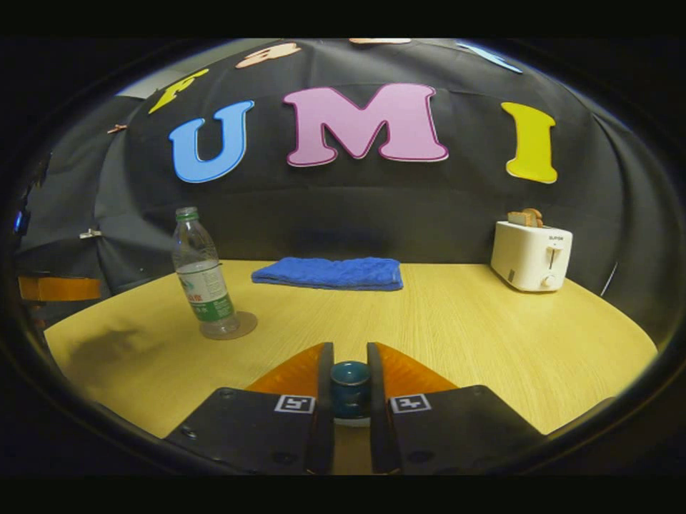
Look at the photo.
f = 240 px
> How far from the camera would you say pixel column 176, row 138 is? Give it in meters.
Around 0.48 meters
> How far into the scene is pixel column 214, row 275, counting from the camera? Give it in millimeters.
Around 268 millimeters
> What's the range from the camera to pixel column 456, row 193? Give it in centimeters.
Around 49 centimeters
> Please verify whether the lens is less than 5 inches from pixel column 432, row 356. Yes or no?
No
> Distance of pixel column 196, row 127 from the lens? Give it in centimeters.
Around 46 centimeters
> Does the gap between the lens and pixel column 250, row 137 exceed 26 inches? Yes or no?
No
